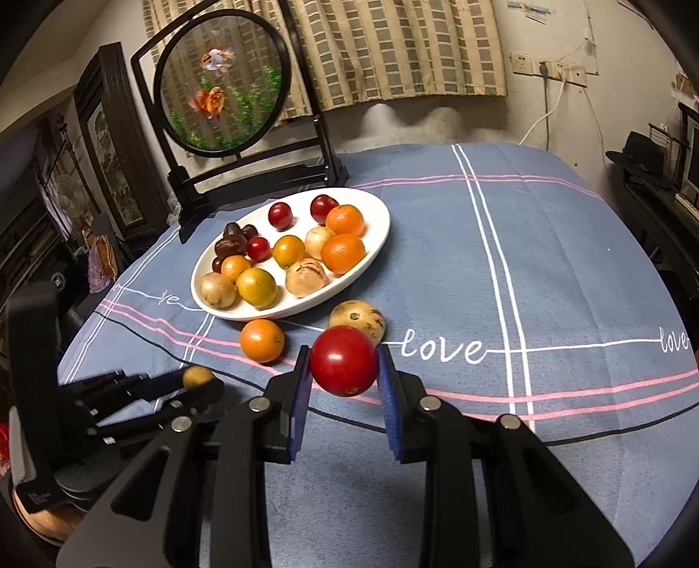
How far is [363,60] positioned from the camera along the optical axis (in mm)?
714

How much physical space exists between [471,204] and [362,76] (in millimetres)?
813

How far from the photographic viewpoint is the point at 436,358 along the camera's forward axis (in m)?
0.188

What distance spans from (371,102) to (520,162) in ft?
2.351

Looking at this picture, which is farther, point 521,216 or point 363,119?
point 363,119

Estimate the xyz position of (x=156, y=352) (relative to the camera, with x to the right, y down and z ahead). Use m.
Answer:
(-0.228, 0.080, 0.257)

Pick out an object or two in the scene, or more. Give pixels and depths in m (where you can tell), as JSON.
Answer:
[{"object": "black stand", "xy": [223, 83], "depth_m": 0.331}, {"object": "red tomato", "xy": [344, 361], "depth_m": 0.102}, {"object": "blue tablecloth", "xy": [546, 271], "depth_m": 0.201}, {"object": "hat", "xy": [647, 157]}, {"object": "plate", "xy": [380, 234], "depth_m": 0.271}]

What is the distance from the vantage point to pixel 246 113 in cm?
37.5

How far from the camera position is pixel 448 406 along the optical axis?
0.073 metres

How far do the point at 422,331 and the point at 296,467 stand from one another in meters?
0.140

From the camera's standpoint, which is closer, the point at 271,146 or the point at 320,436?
the point at 320,436

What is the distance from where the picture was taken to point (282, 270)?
0.310m

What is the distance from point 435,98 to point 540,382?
0.999m

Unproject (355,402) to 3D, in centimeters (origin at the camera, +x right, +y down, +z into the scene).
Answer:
(0.7, 8.4, 17.9)

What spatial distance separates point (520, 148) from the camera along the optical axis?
408mm

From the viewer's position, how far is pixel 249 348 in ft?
0.684

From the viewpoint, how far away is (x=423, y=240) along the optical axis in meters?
0.284
